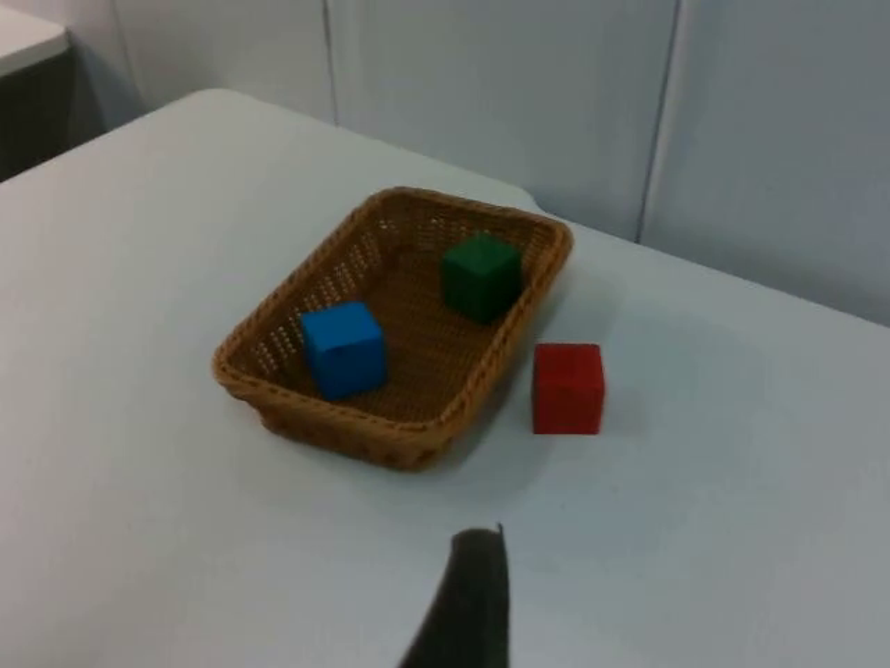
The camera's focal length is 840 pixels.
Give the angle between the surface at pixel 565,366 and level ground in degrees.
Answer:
~1°
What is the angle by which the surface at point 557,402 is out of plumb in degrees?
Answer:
~2°
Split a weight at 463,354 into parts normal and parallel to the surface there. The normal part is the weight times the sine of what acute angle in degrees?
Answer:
~89°
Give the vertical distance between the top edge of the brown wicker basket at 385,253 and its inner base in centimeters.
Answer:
~5.6cm
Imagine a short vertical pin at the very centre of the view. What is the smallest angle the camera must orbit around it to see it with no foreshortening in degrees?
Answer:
~40°
